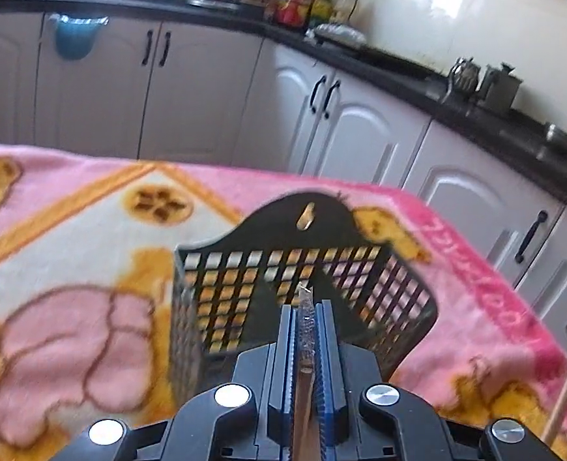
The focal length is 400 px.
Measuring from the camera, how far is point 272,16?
171.6 centimetres

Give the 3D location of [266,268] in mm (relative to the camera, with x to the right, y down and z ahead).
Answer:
(-12, 26, 277)

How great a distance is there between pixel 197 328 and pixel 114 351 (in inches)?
5.74

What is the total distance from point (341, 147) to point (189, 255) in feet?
3.260

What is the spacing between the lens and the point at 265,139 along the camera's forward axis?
1.495 meters

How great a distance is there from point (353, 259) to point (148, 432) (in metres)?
0.252

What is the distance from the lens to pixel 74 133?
1258mm

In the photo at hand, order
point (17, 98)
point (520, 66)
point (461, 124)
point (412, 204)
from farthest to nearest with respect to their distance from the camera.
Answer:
point (520, 66) > point (17, 98) > point (461, 124) > point (412, 204)

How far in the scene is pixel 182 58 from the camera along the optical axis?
1311mm

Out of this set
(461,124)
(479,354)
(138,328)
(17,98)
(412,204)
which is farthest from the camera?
(17,98)

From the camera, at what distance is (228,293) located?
0.280 metres

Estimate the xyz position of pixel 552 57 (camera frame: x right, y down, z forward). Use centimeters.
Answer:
(90.9, -58.8, 104.5)

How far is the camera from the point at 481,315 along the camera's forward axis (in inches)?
18.97

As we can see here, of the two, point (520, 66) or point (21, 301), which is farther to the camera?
point (520, 66)

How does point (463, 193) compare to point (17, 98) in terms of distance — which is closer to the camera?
point (463, 193)

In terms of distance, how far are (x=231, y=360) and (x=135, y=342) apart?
0.464 feet

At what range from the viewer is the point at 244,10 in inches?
59.52

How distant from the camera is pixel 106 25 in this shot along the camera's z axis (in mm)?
1089

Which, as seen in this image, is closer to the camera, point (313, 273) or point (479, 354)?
point (313, 273)

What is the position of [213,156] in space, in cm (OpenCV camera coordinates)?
(-29.4, -30.7, 165.0)

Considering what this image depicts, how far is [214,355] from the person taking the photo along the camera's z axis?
20.0cm

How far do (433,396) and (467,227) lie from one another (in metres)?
0.611

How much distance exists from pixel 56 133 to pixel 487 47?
1591 millimetres
